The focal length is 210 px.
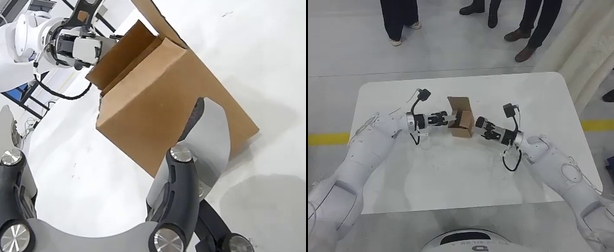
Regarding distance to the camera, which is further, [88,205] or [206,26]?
[206,26]

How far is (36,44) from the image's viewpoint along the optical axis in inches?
11.24

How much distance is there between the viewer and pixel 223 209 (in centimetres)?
16.3

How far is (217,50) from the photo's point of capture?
0.26 metres

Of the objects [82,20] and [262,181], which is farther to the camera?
[82,20]

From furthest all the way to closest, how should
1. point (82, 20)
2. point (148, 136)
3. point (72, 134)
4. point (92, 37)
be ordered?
point (72, 134)
point (82, 20)
point (92, 37)
point (148, 136)

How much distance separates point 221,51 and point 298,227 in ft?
0.59

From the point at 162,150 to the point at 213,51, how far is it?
155 millimetres

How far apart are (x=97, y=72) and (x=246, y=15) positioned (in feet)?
0.62

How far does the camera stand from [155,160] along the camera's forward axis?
17.0 centimetres

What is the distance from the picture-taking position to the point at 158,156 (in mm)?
169

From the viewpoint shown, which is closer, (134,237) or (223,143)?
(134,237)

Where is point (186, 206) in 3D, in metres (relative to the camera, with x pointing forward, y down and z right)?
(0.074, 0.026, 0.009)

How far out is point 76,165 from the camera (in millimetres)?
322

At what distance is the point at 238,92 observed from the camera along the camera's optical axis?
209 mm

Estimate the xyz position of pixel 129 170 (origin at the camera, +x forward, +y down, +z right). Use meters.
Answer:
(0.244, 0.053, -0.032)

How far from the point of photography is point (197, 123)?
10.1 centimetres

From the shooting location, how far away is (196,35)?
11.85 inches

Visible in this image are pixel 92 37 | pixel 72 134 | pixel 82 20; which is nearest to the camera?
pixel 92 37

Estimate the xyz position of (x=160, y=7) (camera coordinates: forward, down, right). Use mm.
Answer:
(442, -251, 14)

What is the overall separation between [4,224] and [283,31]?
25.2 cm

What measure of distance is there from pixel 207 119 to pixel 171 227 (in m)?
0.05
